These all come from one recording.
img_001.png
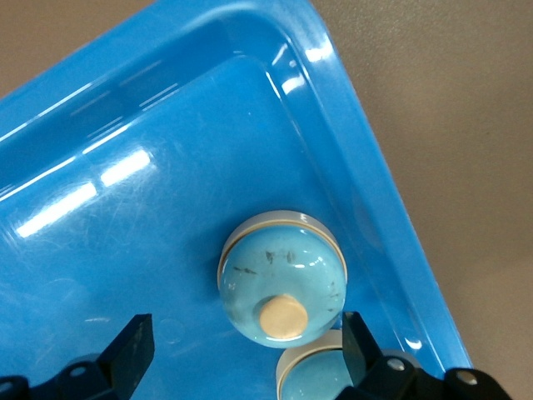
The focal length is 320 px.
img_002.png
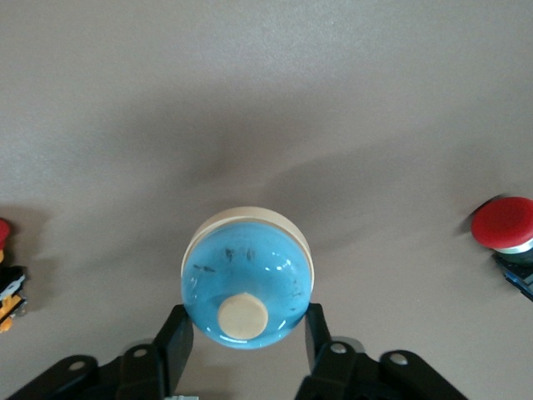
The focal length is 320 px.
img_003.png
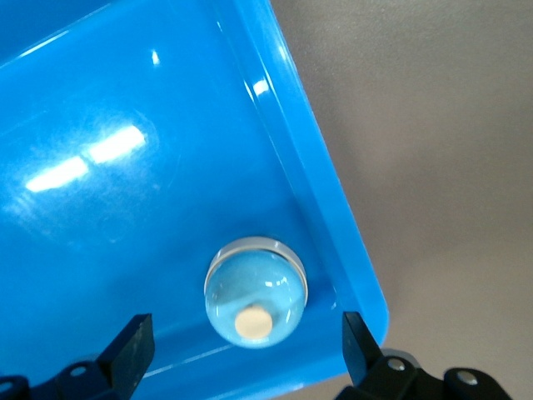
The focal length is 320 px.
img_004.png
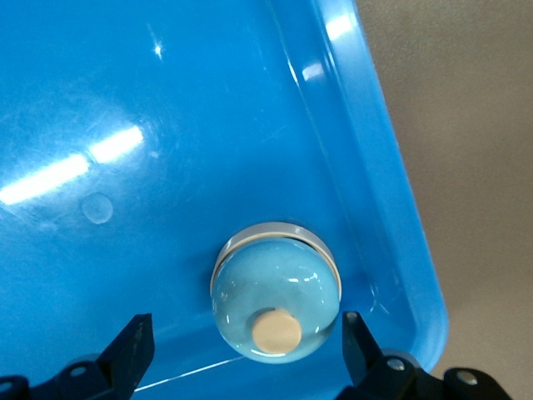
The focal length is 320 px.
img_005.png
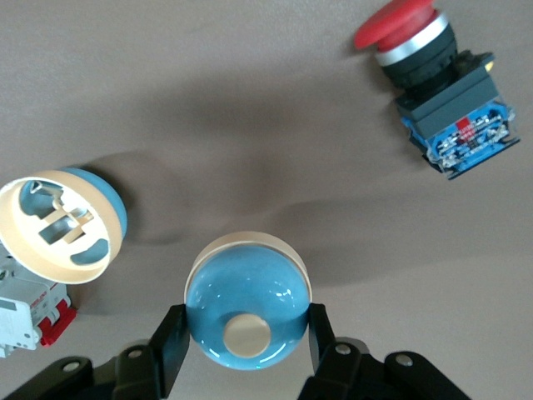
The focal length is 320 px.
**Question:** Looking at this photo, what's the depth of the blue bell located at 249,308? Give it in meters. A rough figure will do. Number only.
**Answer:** 0.13

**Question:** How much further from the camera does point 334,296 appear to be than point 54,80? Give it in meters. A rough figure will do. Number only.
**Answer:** 0.05

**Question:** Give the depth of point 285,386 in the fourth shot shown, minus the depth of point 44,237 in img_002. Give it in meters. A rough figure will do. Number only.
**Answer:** -0.05

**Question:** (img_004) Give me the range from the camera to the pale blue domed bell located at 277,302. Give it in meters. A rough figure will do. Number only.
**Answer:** 0.13

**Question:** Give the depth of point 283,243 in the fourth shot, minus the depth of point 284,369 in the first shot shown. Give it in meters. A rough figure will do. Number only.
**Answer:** -0.03

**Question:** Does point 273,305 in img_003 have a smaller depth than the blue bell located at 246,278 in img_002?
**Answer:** no

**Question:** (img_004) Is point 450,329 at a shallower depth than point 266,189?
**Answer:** no

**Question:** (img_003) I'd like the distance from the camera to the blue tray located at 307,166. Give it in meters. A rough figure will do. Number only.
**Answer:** 0.16

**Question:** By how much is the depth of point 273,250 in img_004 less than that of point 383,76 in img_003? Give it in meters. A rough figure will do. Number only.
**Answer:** 0.04

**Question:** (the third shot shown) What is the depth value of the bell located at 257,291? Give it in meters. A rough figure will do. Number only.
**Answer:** 0.18

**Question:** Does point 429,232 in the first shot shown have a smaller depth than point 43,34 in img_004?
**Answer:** no

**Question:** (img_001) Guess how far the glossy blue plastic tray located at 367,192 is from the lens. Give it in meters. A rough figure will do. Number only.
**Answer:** 0.13

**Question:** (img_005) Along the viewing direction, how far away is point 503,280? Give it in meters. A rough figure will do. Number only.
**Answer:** 0.20

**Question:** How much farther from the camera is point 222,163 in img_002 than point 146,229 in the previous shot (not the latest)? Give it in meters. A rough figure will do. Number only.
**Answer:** 0.04

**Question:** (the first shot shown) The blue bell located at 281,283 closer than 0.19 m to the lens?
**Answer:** yes

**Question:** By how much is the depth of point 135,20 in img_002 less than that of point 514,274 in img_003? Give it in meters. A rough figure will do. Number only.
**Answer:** 0.04

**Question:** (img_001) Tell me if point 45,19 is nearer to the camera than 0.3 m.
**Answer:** yes

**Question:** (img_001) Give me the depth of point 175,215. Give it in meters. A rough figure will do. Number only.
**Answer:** 0.16

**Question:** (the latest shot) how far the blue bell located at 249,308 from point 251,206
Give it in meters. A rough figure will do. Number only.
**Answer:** 0.07

